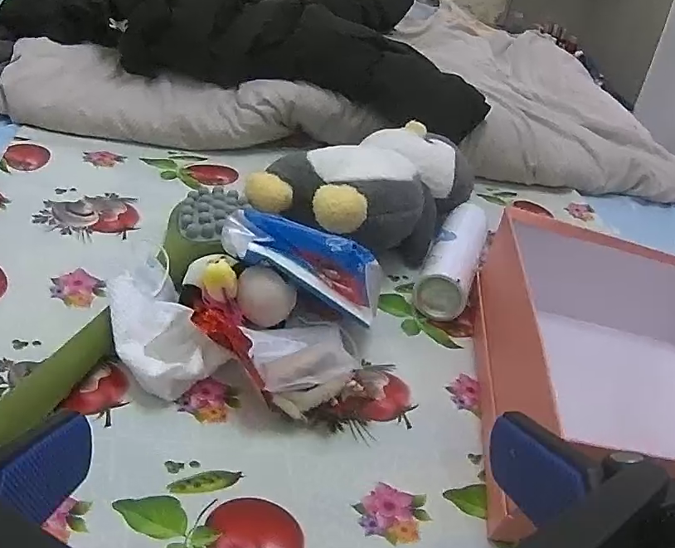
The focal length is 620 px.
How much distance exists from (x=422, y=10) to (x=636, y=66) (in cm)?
115.3

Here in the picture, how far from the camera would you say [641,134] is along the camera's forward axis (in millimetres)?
1270

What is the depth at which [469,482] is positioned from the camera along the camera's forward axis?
1.591 feet

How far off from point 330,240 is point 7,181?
15.90 inches

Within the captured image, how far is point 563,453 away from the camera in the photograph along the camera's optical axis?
110mm

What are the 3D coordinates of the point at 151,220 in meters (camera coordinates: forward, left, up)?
(0.685, 0.212, 0.061)

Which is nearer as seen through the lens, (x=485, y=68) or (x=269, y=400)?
(x=269, y=400)

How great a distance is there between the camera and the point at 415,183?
2.322 feet

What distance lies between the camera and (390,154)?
73.4 cm

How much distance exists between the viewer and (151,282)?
1.811 feet

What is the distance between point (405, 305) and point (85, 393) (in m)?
0.352

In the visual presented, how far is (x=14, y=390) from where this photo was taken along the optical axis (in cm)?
41.9

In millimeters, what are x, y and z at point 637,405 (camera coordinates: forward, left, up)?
(612, -329, -143)

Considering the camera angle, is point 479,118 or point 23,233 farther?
point 479,118

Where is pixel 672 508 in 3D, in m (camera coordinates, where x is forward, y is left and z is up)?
(0.081, -0.053, -0.036)

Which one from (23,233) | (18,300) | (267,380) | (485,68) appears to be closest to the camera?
(267,380)

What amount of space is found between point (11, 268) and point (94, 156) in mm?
248

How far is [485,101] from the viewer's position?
2.990 ft

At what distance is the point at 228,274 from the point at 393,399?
0.186 meters

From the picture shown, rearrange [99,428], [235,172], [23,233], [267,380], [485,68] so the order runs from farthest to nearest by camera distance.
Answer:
[485,68] → [235,172] → [23,233] → [267,380] → [99,428]

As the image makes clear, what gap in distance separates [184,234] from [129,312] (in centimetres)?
14.6

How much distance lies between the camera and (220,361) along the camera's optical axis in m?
0.520

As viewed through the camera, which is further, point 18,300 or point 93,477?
point 18,300
